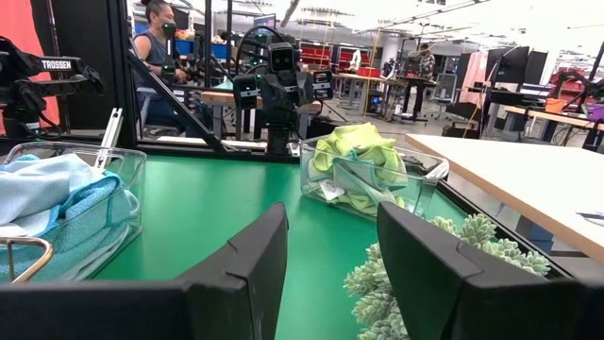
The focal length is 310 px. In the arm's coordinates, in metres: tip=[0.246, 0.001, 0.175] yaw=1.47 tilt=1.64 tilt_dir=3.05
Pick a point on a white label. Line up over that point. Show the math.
White label: pixel (332, 192)
Where the gripper would land: below the picture
Gap right in the picture ≈ 0.060 m
Gap up in the picture ≈ 0.414 m
Picture right, in the arm's axes = (cos(yaw), sin(yaw)) = (cos(1.47), sin(1.47)) = (0.101, 0.995)
Picture up, in the arm's axes = (-sin(yaw), cos(yaw)) = (-0.995, 0.101)
Move = gap right × picture right + gap up × picture up = 0.060 × (0.101, 0.995) + 0.414 × (-0.995, 0.101) = (-0.406, 0.102) m
Goal = tip + move = (0.246, 0.001) + (-0.406, 0.102) = (-0.160, 0.103) m
Distance to move = √((-0.406)² + 0.102²) = 0.419 m
Lined up to begin with (within 0.02 m)? 0.419 ≥ 0.02, so no
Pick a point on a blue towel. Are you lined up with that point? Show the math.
Blue towel: pixel (87, 222)
Where the gripper would land: below the picture
Gap right in the picture ≈ -0.220 m
Gap up in the picture ≈ 0.184 m
Picture right, in the arm's axes = (cos(yaw), sin(yaw)) = (cos(1.47), sin(1.47)) = (0.101, 0.995)
Picture up, in the arm's axes = (-sin(yaw), cos(yaw)) = (-0.995, 0.101)
Move = gap right × picture right + gap up × picture up = -0.220 × (0.101, 0.995) + 0.184 × (-0.995, 0.101) = (-0.205, -0.200) m
Goal = tip + move = (0.246, 0.001) + (-0.205, -0.200) = (0.041, -0.199) m
Distance to move = √((-0.205)² + (-0.200)²) = 0.286 m
Lined up (within 0.02 m)? 0.286 ≥ 0.02, so no
